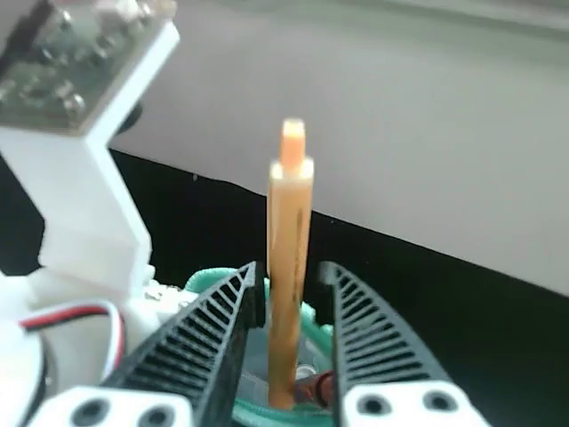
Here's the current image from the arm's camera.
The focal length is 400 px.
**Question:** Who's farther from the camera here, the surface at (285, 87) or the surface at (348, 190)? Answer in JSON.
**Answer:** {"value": "surface at (348, 190)"}

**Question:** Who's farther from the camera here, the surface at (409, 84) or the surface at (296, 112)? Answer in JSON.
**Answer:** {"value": "surface at (296, 112)"}

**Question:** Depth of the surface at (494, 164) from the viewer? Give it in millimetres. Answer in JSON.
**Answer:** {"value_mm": 326}

